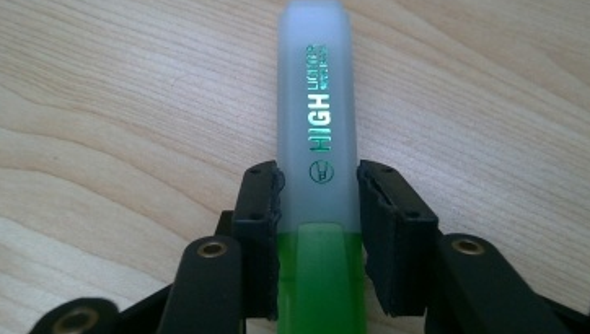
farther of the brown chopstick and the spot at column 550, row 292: Can't see any brown chopstick
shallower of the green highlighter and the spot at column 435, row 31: The green highlighter
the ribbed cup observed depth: Ribbed cup not visible
